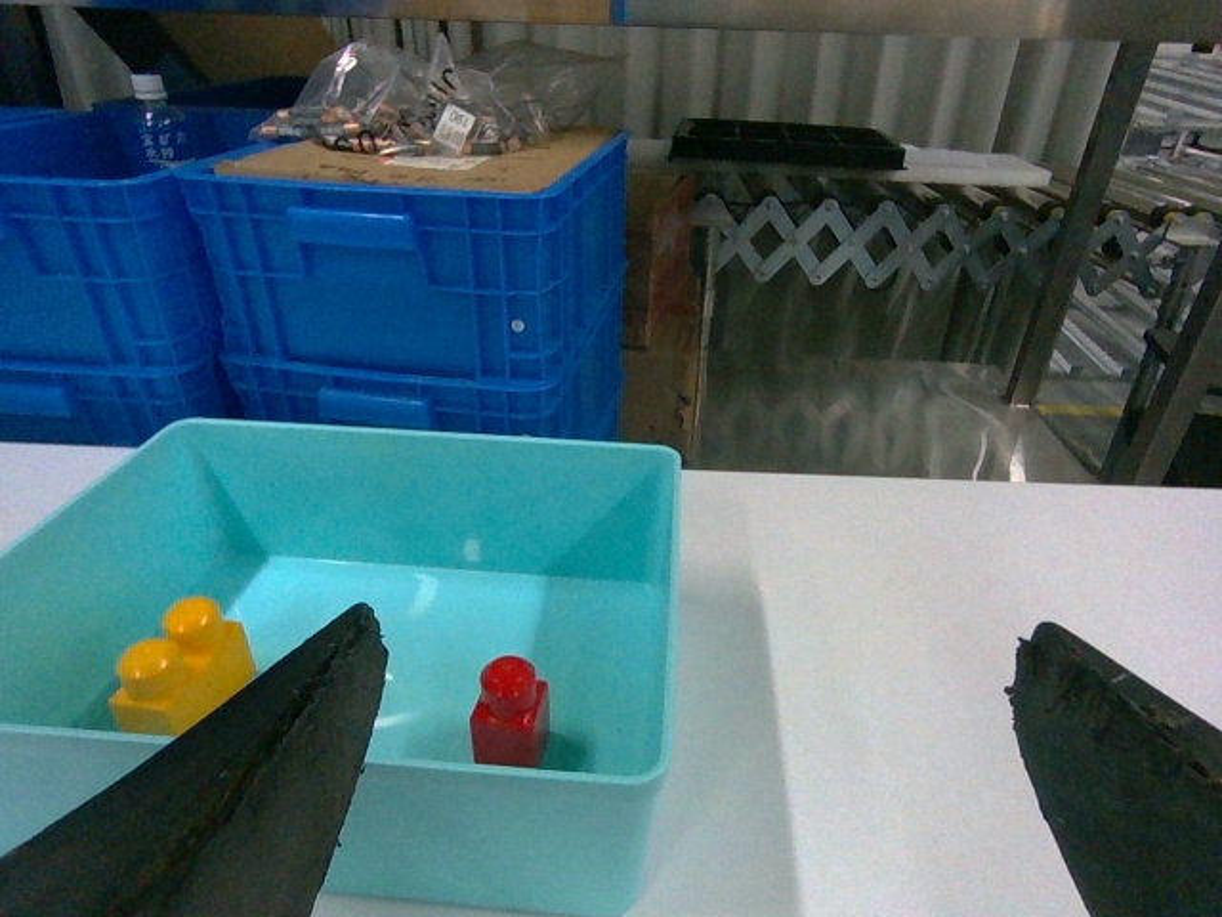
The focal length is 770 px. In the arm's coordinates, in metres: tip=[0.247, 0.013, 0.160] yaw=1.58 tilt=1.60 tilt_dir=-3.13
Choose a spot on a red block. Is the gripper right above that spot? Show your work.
Red block: pixel (512, 709)
Where the gripper would land: below the image
Gap right in the image: about -0.058 m
Gap up in the image: about 0.176 m
Image right, in the arm's axes = (cos(yaw), sin(yaw)) = (cos(1.58), sin(1.58)) = (-0.009, 1.000)
Image up, in the arm's axes = (-sin(yaw), cos(yaw)) = (-1.000, -0.009)
Move = gap right * image right + gap up * image up = -0.058 * (-0.009, 1.000) + 0.176 * (-1.000, -0.009) = (-0.175, -0.060) m
Goal = tip + move = (0.247, 0.013) + (-0.175, -0.060) = (0.072, -0.047) m
Length of the move = sqrt((-0.175)^2 + (-0.060)^2) = 0.185 m
Lined up (within 0.02 m)? 0.185 >= 0.02, so no
